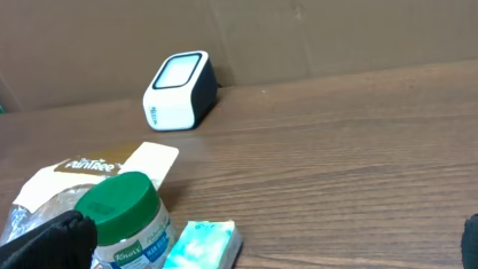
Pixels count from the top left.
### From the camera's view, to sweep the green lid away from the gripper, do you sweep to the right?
no

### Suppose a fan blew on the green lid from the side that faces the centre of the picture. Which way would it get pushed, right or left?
left

